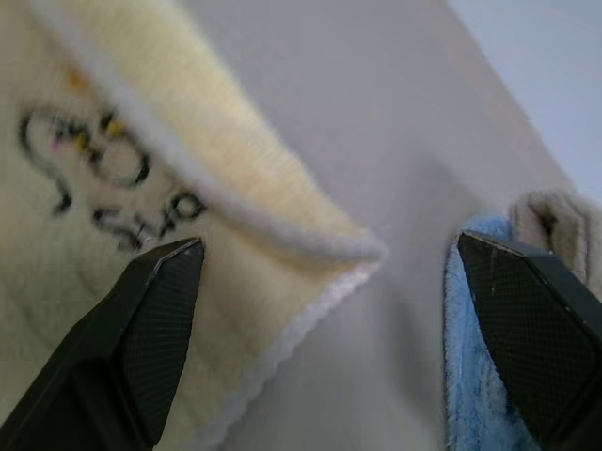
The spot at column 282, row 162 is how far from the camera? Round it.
Maybe 0.12 m.
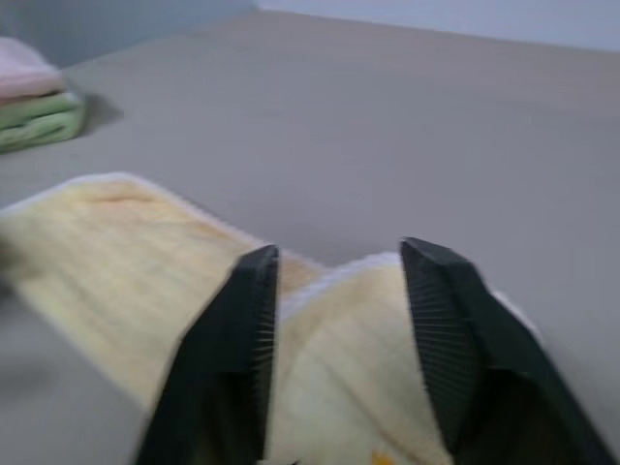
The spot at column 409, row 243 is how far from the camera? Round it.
Maybe 0.10 m.
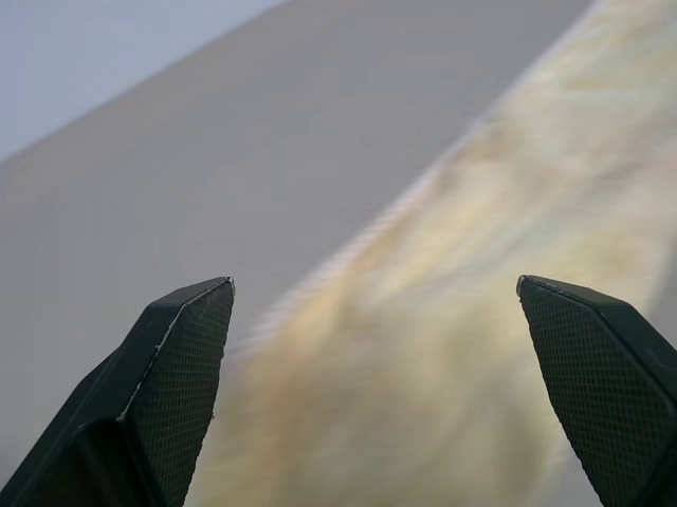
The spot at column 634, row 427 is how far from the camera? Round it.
Maybe 0.06 m.
